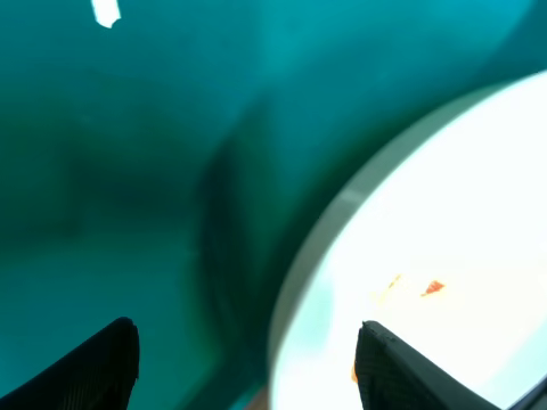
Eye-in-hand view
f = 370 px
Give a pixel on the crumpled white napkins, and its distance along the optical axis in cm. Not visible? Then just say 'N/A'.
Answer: N/A
I wonder if the surface at column 38, row 150 is further away from the camera than the surface at column 492, row 204.
Answer: No
Is the surface at column 75, row 138 located more distant from the camera compared to the surface at column 364, row 275?
Answer: No
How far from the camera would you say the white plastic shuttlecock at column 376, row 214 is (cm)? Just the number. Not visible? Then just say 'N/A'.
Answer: N/A
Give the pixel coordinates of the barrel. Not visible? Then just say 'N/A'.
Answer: N/A
depth from camera for the plate at column 474, row 216
I need it in cm. Just the number. Not visible? Then just say 'N/A'.
Answer: 16
